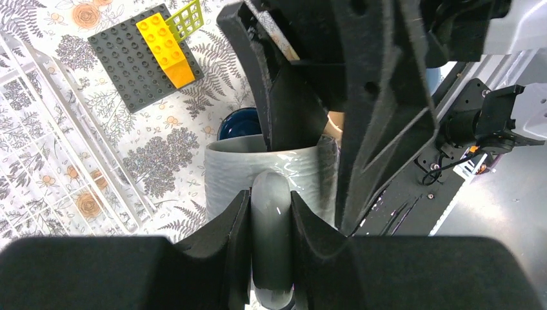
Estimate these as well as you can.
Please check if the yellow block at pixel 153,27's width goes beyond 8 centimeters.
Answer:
no
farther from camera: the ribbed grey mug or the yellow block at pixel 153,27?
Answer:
The yellow block is further.
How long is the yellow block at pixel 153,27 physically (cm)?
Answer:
About 10.0 centimeters, I think.
